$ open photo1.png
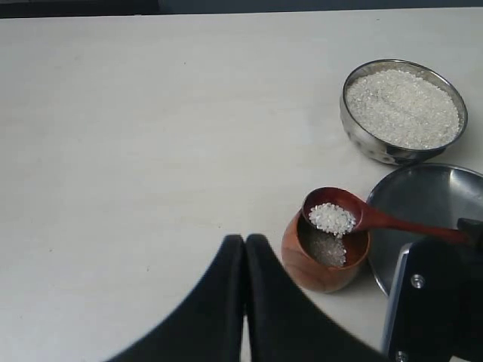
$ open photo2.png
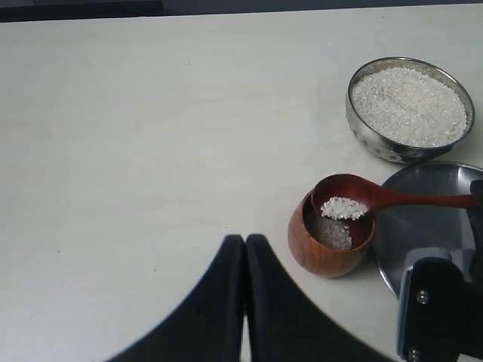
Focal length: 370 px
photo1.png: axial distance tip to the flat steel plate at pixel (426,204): 0.277 m
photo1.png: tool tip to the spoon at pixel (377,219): 0.238 m
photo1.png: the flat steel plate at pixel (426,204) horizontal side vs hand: Right
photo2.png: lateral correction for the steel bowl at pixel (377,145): Right 0.149 m
